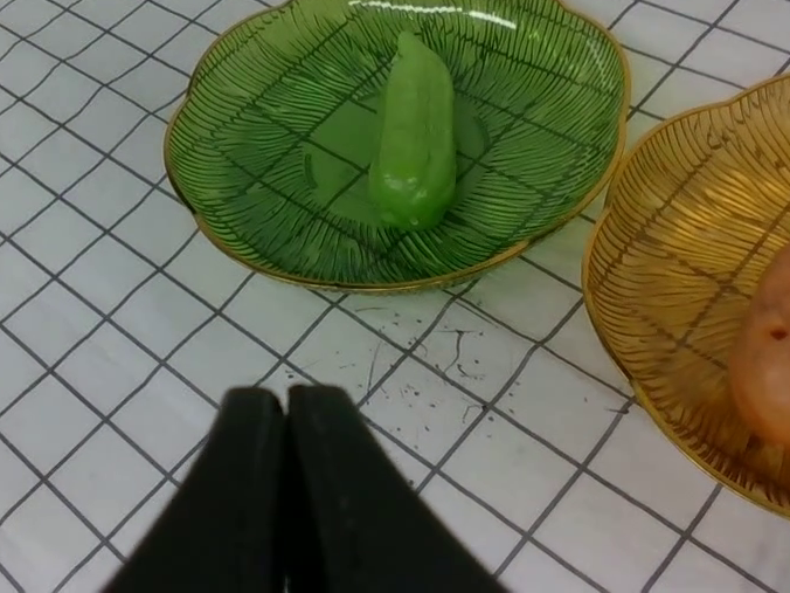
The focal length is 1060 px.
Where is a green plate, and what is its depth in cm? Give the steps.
Position in the image: (271, 135)
Endpoints: (167, 129), (624, 129)
Size in the image = 624 − 167 = 457 px
Physical size ≈ 24.7 cm
Distance = focal length × physical size / size in the image = 1060 × 24.7 / 457 = 57.3 cm
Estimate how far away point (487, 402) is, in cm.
49.0
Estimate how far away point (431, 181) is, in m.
0.53
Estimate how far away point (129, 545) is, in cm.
48.4
